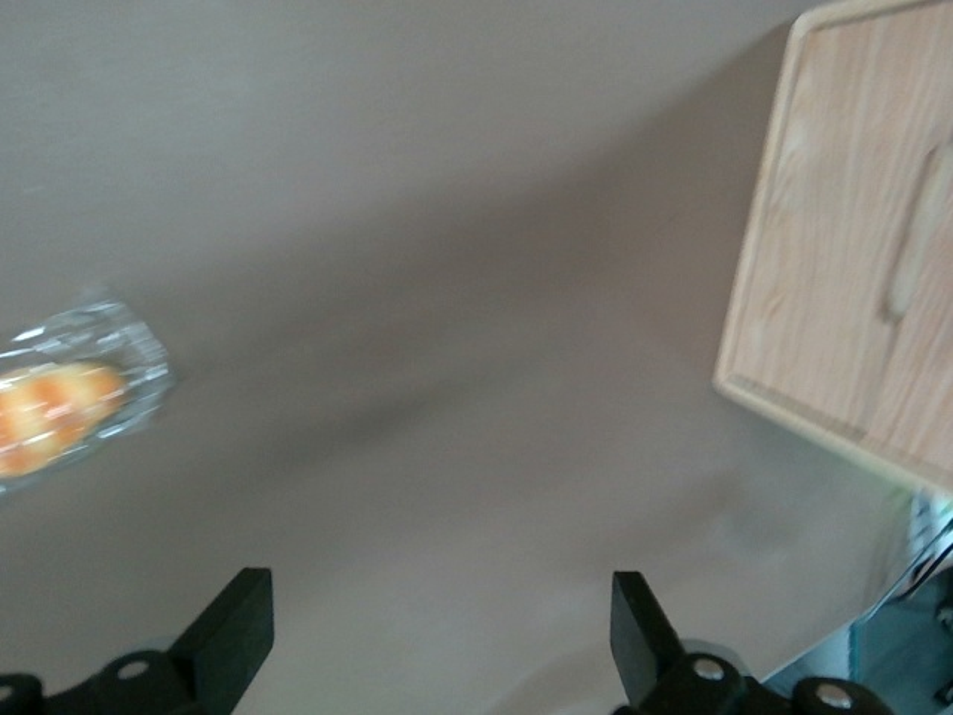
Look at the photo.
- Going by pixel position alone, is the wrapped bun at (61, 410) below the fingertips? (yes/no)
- no
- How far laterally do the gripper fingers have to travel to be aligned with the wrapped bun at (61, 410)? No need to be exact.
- 25 cm left
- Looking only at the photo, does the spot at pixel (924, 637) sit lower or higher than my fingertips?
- lower
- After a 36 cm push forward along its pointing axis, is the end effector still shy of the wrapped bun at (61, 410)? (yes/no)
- no
